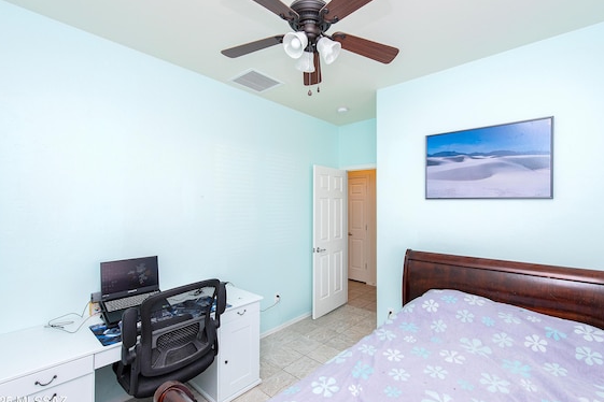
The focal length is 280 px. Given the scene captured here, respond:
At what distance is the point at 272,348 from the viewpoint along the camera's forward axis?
299cm

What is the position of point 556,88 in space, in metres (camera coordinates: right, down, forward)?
(1.86, -0.82, 1.92)

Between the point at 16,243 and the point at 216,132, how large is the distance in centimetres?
163

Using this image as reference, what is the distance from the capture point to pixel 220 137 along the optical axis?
2833mm

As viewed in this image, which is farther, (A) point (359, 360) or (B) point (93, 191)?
(B) point (93, 191)

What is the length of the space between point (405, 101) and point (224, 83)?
182cm

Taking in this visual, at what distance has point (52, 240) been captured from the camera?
1950 millimetres

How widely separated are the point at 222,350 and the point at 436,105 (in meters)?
2.76

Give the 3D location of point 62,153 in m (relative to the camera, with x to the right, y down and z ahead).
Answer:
(-1.61, -0.33, 1.99)

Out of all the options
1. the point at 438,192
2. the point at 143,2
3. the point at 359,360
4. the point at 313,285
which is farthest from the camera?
the point at 313,285

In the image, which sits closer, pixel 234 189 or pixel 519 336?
pixel 519 336

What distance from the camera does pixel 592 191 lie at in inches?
71.1

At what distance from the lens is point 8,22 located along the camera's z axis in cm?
179

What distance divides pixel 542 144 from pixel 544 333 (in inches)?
51.5

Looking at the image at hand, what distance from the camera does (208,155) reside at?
274cm

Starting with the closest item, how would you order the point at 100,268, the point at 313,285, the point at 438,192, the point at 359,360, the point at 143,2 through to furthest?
the point at 359,360
the point at 143,2
the point at 100,268
the point at 438,192
the point at 313,285

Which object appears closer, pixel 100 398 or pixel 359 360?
pixel 359 360

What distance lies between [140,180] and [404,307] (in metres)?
2.27

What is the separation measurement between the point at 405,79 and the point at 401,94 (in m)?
0.15

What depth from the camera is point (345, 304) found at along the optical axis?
13.9 ft

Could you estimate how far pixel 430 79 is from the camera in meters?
2.55

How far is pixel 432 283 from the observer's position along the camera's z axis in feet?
7.54

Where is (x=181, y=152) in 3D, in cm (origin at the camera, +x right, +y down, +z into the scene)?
(-107, -44, 257)
